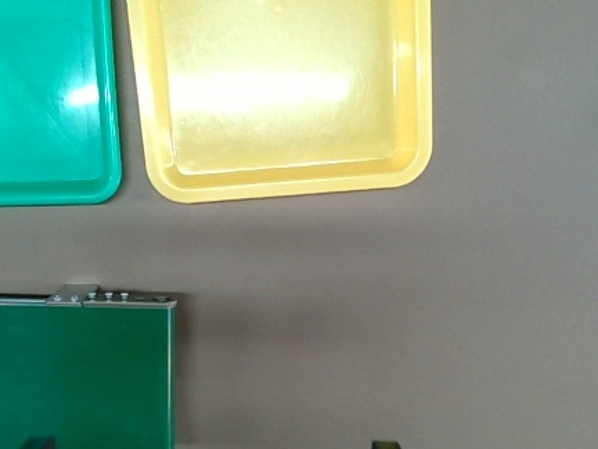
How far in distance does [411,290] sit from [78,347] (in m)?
0.33

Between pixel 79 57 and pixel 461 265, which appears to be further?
pixel 461 265

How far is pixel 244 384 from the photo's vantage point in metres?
0.55

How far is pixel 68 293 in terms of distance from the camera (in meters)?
0.48

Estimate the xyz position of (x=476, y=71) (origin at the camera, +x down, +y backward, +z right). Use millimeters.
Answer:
(-145, -533, 168)

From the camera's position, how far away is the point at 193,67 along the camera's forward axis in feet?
1.65

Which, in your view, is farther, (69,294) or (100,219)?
(100,219)

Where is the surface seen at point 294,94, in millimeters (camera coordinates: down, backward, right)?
(-122, -518, -6)

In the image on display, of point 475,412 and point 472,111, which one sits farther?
point 475,412

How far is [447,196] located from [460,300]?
0.11 m

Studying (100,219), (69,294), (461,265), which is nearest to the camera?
(69,294)

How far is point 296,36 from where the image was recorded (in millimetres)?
511

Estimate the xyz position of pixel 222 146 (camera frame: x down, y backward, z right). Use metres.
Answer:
(-0.075, -0.517, -0.075)

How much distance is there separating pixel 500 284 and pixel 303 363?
21.8 centimetres

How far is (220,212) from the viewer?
0.53 metres

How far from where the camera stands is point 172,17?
0.49 metres

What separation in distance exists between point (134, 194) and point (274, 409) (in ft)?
0.87

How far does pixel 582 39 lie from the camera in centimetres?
54.0

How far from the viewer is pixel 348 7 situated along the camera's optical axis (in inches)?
20.17

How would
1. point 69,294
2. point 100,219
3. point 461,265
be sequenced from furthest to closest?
point 461,265
point 100,219
point 69,294

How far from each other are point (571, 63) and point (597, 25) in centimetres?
4.0

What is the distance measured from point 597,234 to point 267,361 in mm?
361

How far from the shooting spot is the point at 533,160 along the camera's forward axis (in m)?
0.55
